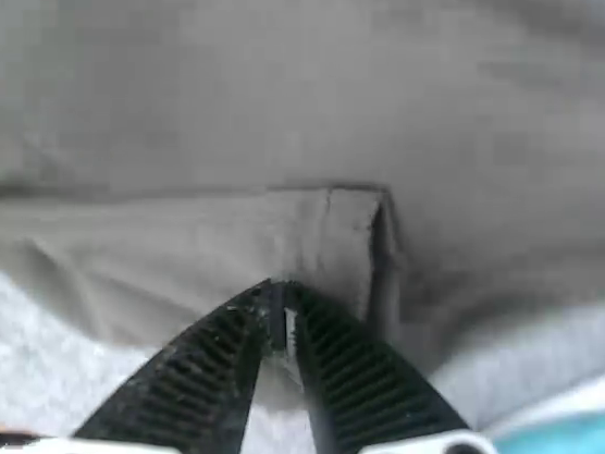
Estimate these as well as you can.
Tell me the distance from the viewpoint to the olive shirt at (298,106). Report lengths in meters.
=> 0.124 m
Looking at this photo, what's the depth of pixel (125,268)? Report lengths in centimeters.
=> 16.1 cm
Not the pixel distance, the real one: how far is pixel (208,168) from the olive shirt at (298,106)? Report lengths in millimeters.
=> 31 mm
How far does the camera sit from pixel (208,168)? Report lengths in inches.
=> 5.4 in
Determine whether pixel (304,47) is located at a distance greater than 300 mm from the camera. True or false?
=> False
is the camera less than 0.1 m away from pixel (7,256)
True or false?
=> False
